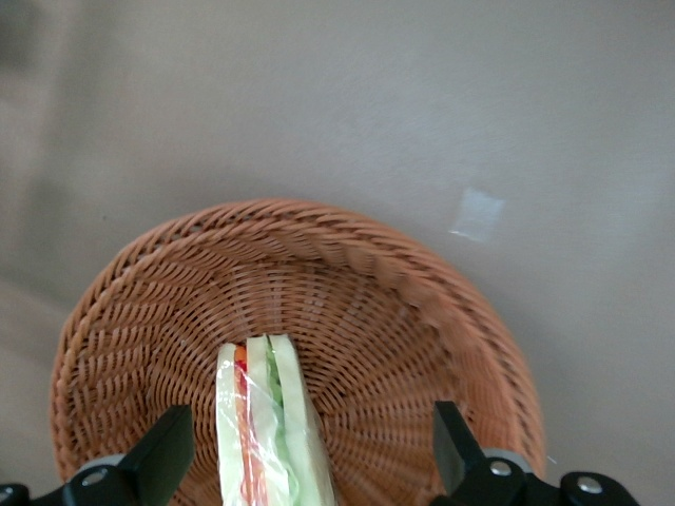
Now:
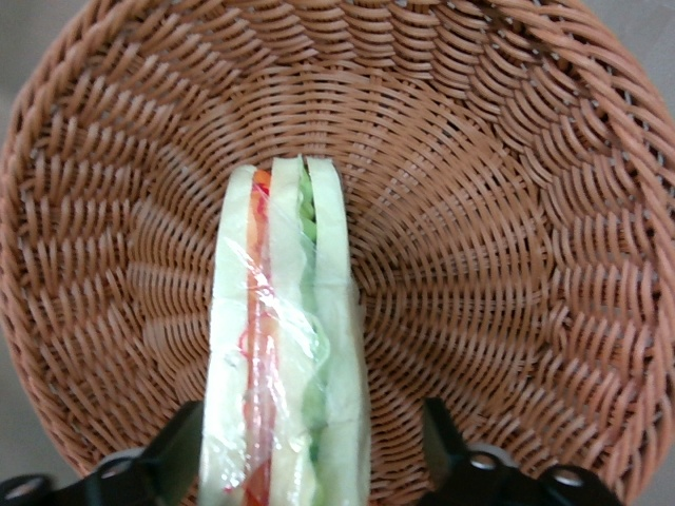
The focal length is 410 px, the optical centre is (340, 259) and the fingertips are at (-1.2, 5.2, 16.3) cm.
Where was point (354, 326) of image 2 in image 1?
[315, 462]
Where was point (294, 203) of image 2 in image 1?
[265, 374]
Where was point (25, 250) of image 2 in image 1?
[75, 426]
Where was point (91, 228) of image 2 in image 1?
[118, 395]
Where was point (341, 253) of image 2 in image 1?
[301, 411]
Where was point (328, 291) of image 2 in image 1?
[295, 441]
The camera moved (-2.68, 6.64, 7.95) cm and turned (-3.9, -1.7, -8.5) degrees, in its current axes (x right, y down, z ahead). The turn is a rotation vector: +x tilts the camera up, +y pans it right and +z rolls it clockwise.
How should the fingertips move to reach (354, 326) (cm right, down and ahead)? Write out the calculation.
Same point in image 1: (315, 462)
Lens distortion: small
Without the rotation = (315, 462) rotated by (3.9, 1.7, 8.5) degrees = (301, 423)
Shift in y = 423 - 326 = 97 px
Pixels from centre = 423 - 259 = 164 px
Depth = (focal length * move down - pixels from centre * move ahead) / shift = (410 * 6.64 - 164 * 7.95) / 97 = (2722.4 - 1303.8) / 97 = 1418.6 / 97 = 14.6 cm
Right of the camera = (x - centre x) * depth / focal length = (354 - 340) * 14.6 / 410 = 0.5 cm
Down from the camera = (y - centre y) * depth / focal length = (326 - 259) * 14.6 / 410 = 2.4 cm
From the fingertips = (right, down, depth) - fingertips = (0.5, 2.4, 14.6) - (-1.2, 5.2, 16.3) = (1.7, -2.8, -1.7) cm
Is that point where the fingertips would close? no
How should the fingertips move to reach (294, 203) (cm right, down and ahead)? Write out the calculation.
Same point in image 1: (265, 374)
Lens distortion: small
Without the rotation = (265, 374) rotated by (3.9, 1.7, 8.5) degrees = (265, 333)
Shift in y = 333 - 203 = 130 px
Pixels from centre = 333 - 259 = 74 px
Depth = (focal length * move down - pixels from centre * move ahead) / shift = (410 * 6.64 - 74 * 7.95) / 130 = (2722.4 - 588.3) / 130 = 2134.1 / 130 = 16.4 cm
Right of the camera = (x - centre x) * depth / focal length = (294 - 340) * 16.4 / 410 = -1.8 cm
Down from the camera = (y - centre y) * depth / focal length = (203 - 259) * 16.4 / 410 = -2.2 cm
From the fingertips = (right, down, depth) - fingertips = (-1.8, -2.2, 16.4) - (-1.2, 5.2, 16.3) = (-0.6, -7.4, 0.1) cm
Is that point where the fingertips would close? no
